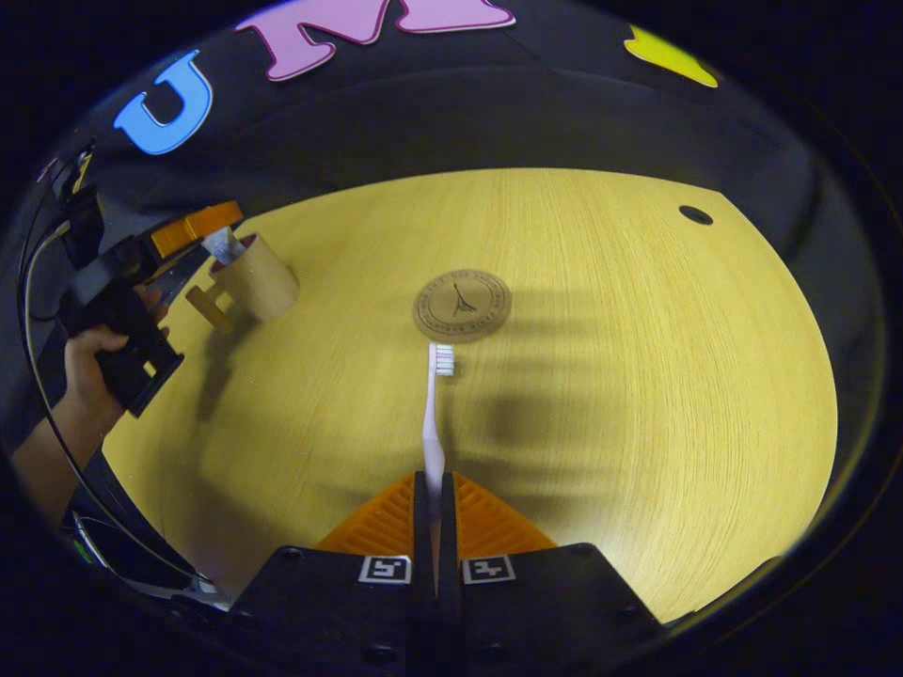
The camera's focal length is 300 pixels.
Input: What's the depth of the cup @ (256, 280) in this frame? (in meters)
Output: Its depth is about 0.309 meters.
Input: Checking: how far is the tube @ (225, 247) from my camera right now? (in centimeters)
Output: It's 28.6 centimeters away.
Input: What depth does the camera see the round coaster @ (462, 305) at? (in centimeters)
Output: About 29.3 centimeters.
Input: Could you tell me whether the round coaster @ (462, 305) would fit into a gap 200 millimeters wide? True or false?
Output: True
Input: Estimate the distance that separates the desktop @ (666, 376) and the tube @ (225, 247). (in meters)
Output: Roughly 0.479 meters in a straight line.
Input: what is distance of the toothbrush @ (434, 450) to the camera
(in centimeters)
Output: Looks like 15.1 centimeters.
